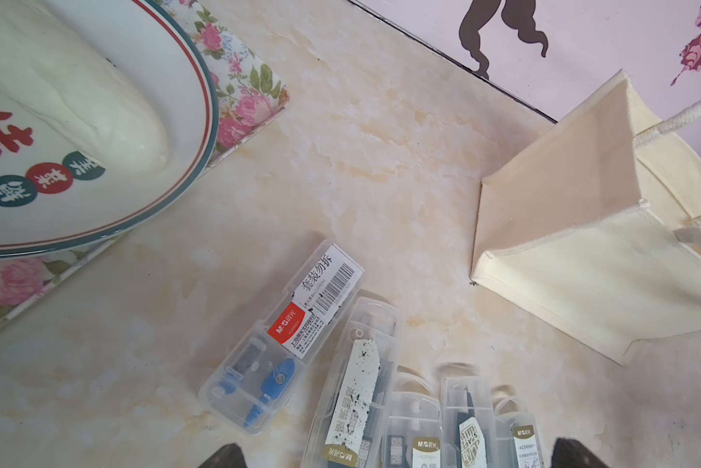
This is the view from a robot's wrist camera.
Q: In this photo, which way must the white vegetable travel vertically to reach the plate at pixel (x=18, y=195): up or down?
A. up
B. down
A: B
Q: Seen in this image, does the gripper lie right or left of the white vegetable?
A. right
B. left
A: A
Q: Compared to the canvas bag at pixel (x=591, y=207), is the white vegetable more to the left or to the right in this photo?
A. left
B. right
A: A
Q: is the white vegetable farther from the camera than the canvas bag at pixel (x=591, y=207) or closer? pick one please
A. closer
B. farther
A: A
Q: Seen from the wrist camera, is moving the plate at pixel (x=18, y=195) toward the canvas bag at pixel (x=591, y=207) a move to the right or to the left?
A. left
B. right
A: B
